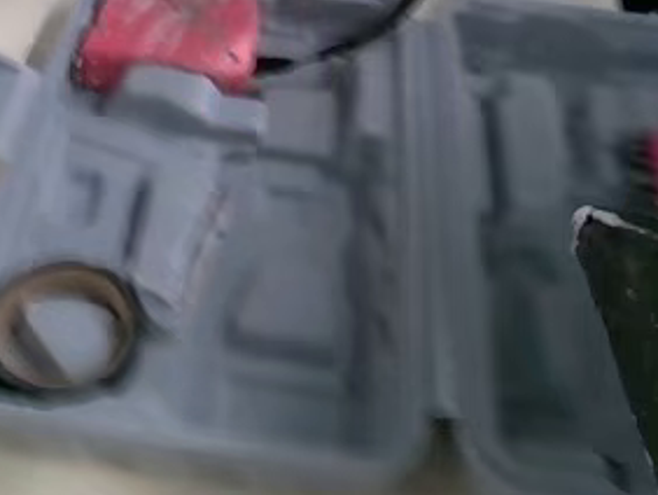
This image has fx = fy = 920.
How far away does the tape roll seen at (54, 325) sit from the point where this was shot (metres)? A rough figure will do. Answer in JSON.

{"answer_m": 0.24}

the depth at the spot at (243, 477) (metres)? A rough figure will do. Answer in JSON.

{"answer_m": 0.23}

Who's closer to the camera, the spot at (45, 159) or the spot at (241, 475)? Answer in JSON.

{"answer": "spot at (241, 475)"}

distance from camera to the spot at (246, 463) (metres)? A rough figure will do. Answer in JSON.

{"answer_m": 0.22}

